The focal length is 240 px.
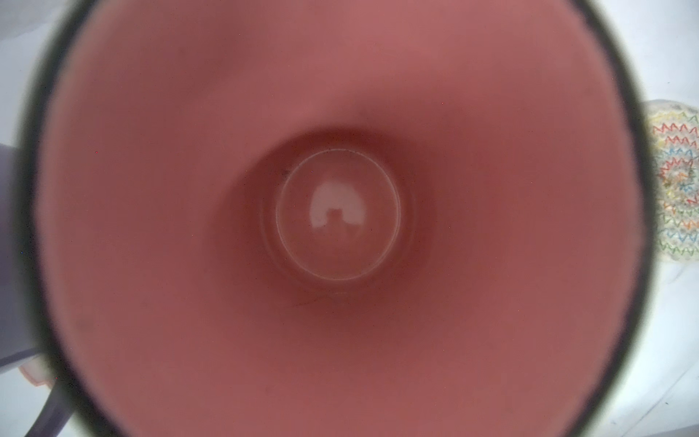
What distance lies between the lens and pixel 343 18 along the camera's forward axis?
0.179 feet

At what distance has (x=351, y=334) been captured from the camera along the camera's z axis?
0.102 metres

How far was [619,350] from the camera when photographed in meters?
0.049

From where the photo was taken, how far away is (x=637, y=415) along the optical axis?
0.545ft

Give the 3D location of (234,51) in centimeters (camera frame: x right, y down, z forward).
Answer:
(-2.6, -3.5, 5.7)

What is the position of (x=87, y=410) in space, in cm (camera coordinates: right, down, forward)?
(-4.7, 3.4, 4.5)

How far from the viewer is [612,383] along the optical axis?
0.049 metres

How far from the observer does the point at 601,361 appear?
0.050 meters

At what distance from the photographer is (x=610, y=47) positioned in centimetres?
5.1

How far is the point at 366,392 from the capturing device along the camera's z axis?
0.066m

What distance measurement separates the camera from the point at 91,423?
0.044 metres
